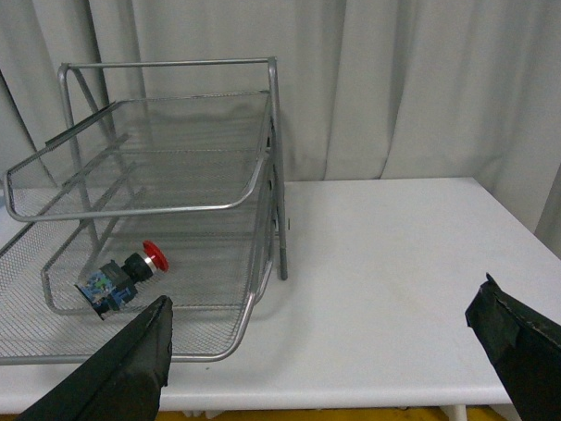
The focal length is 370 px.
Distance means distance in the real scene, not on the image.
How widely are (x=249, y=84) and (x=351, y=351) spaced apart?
0.45 m

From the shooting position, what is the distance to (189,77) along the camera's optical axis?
61.4 centimetres

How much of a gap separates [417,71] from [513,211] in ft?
1.12

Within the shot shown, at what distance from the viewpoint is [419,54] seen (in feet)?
2.00

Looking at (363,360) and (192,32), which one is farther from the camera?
(192,32)

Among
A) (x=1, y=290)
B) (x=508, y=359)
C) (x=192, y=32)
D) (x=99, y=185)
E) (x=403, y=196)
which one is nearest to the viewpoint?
(x=508, y=359)

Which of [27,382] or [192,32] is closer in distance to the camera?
[27,382]

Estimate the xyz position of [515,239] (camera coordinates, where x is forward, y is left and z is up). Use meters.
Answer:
(0.571, -0.365, -0.045)

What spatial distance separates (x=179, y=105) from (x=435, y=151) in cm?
48.5

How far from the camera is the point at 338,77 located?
0.63 m

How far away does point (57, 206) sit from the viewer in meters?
0.39

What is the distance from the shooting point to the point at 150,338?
84mm

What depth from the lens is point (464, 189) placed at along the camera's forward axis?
70.9cm

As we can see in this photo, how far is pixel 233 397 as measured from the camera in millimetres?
356

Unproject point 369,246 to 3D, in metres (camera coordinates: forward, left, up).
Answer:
(0.565, -0.137, -0.055)

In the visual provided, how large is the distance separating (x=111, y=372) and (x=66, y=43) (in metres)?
0.66

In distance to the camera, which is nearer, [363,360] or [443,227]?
[363,360]

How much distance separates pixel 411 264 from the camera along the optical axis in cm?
52.9

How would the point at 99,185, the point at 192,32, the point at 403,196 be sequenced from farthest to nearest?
the point at 403,196, the point at 192,32, the point at 99,185

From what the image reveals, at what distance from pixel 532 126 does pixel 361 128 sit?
0.975 feet

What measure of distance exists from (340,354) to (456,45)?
523 mm

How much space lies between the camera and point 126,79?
61.1cm

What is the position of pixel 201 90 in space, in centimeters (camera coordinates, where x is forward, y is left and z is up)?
(62.6, 13.5, 20.4)
